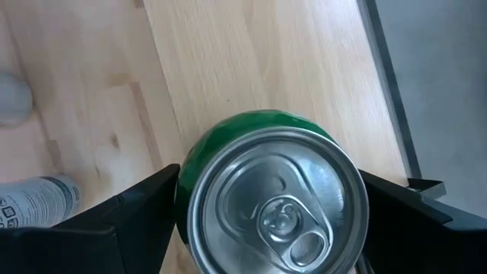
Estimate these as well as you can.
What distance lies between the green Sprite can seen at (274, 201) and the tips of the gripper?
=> 37 millimeters in a straight line.
